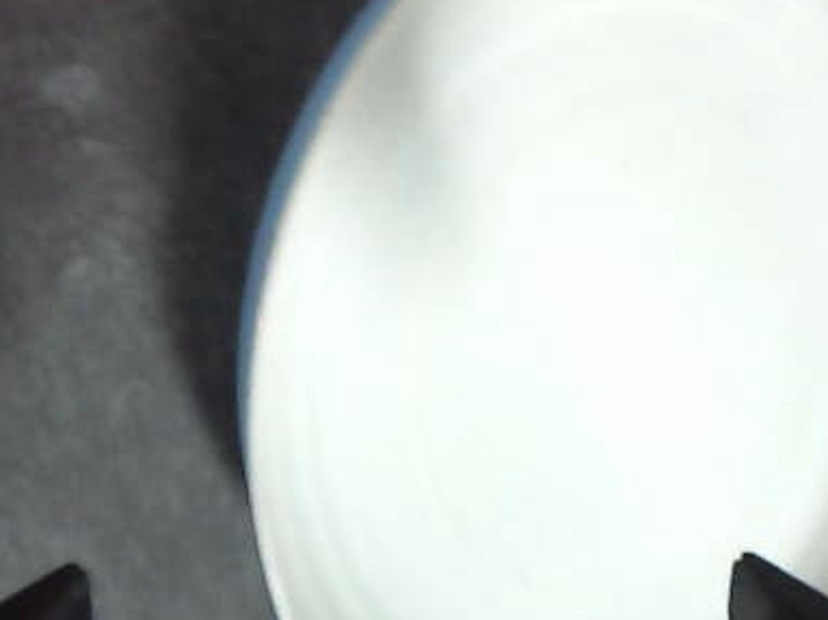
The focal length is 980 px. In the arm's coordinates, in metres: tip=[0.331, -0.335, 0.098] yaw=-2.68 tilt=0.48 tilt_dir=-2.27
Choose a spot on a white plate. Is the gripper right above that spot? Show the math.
White plate: pixel (645, 262)
Where the gripper would land: (283, 469)
Offset right in the picture ≈ 0.084 m
Offset up in the picture ≈ 0.033 m
Picture right, in the arm's axes = (cos(yaw), sin(yaw)) = (cos(-2.68), sin(-2.68)) = (-0.895, -0.445)
Picture up, in the arm's axes = (-sin(yaw), cos(yaw)) = (0.445, -0.895)
Move = offset right · picture right + offset up · picture up = 0.084 · (-0.895, -0.445) + 0.033 · (0.445, -0.895) = (-0.060, -0.067) m
New position = tip + move = (0.331, -0.335) + (-0.060, -0.067) = (0.271, -0.402) m
Distance to move = √((-0.060)² + (-0.067)²) = 0.090 m
Lined up (within 0.02 m)? 0.090 ≥ 0.02, so no
